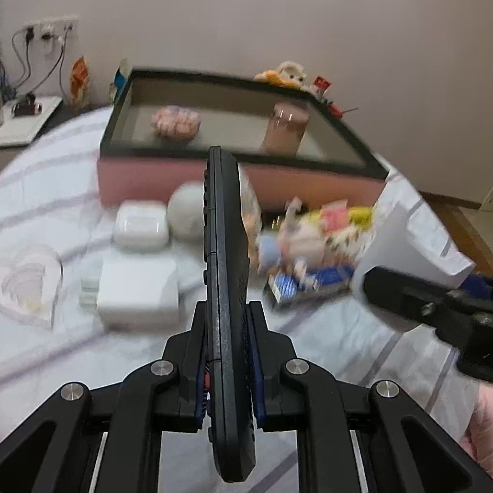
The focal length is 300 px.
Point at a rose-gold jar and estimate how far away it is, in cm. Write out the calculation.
Pixel: (286, 128)
Edges: (268, 125), (303, 136)
Span in pixels = sqrt((303 - 268)^2 + (136 - 125)^2) = 37 px
Real span: about 4.4 cm
Distance from the camera = focal length * real span / span in pixels = 300 * 4.4 / 37 = 35.7 cm
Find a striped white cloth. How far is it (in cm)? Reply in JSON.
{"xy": [10, 365], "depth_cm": 13.1}
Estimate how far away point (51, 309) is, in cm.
16.4
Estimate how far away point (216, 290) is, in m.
0.094
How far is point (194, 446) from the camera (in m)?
0.127
